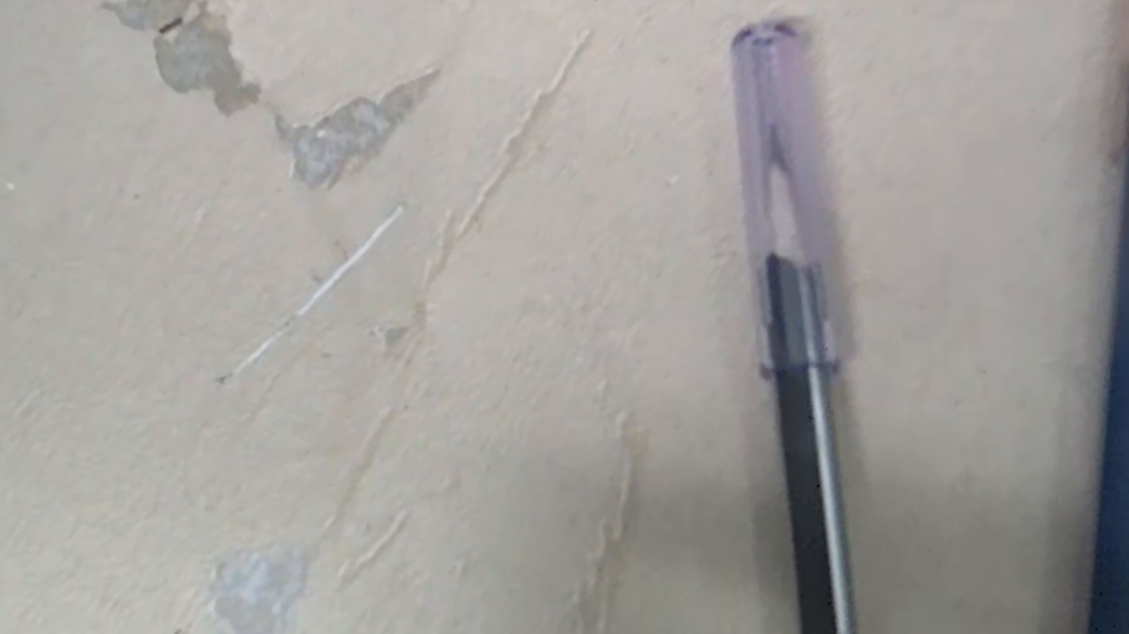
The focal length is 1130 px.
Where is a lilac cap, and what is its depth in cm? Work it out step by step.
Location: (773, 51)
Opposite edges: (766, 22), (805, 365)
Apparent span = sqrt((805 - 766)**2 + (365 - 22)**2) = 345 px
Physical span ~ 4.6 cm
Distance = focal length * physical span / apparent span = 1130 * 4.6 / 345 = 15.1 cm
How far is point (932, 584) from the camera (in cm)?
14.1
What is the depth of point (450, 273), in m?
0.177
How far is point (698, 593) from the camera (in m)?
0.150
